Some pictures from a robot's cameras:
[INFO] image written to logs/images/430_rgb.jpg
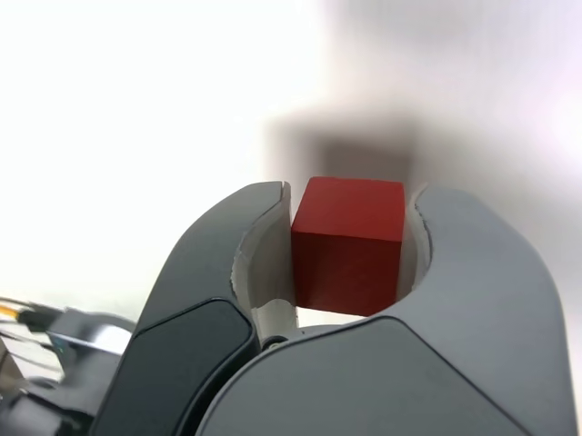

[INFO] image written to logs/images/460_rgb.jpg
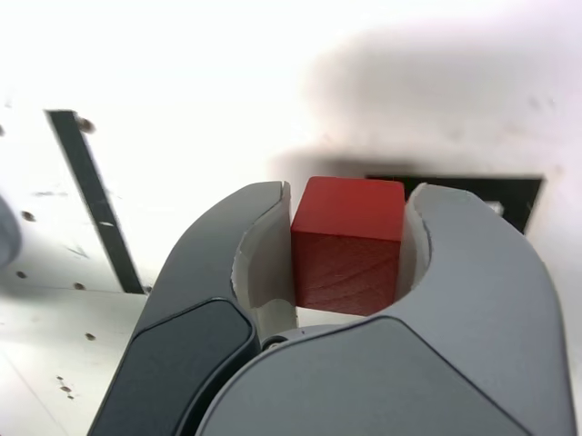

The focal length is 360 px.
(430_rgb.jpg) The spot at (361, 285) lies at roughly 12.5 cm from the camera.
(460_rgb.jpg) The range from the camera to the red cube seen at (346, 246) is 11.9 cm.
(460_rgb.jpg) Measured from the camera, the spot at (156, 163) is 22.2 cm away.
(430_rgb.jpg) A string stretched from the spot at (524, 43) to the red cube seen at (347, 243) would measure 11.9 cm.
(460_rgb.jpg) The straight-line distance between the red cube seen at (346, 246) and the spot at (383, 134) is 9.7 cm.
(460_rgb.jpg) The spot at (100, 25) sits 18.2 cm from the camera.
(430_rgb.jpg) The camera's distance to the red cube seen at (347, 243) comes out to 11.7 cm.
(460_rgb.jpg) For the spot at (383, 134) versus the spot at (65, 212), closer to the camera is the spot at (383, 134).
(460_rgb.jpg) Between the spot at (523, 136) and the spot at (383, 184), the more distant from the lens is the spot at (523, 136).
